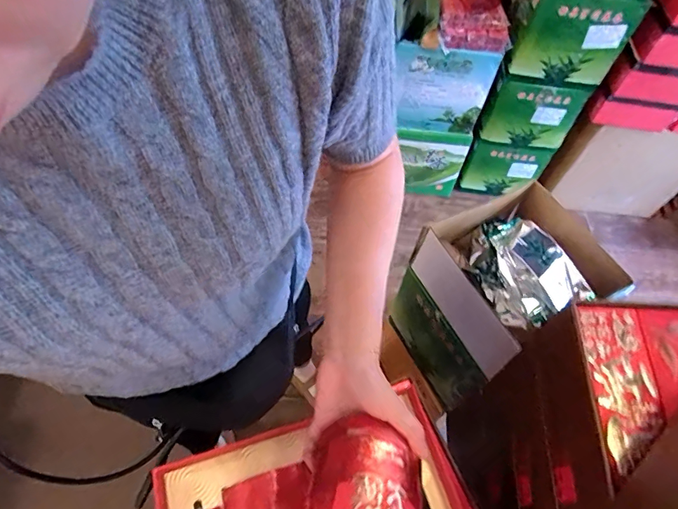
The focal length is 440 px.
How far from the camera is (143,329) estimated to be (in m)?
0.280

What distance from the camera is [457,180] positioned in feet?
5.627

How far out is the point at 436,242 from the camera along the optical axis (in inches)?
30.81

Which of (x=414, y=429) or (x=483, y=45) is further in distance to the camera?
(x=483, y=45)

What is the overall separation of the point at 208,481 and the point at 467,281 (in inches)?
19.28

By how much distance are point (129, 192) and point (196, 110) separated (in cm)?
5.4

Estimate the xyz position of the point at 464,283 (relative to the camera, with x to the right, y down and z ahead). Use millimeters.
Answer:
(217, 50, 749)

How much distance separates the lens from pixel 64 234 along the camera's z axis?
0.221 m

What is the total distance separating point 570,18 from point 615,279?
81.7 centimetres

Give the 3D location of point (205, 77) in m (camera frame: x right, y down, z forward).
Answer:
(-0.065, -0.086, 0.215)

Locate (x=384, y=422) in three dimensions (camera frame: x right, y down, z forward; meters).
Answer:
(0.041, 0.151, 0.388)

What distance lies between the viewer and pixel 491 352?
2.411 ft

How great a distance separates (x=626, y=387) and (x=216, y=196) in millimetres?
402

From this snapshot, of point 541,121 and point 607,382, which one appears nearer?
point 607,382

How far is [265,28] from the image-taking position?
21.6cm

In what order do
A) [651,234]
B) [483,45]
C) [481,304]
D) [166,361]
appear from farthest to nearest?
[651,234] > [483,45] > [481,304] > [166,361]

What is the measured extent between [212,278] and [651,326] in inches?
16.42

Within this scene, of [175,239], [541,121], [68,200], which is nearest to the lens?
[68,200]

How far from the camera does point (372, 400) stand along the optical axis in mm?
391

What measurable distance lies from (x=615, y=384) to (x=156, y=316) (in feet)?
1.318

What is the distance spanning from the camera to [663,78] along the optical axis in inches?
47.90

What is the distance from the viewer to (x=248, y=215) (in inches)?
10.36

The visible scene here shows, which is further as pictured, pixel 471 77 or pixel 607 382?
pixel 471 77
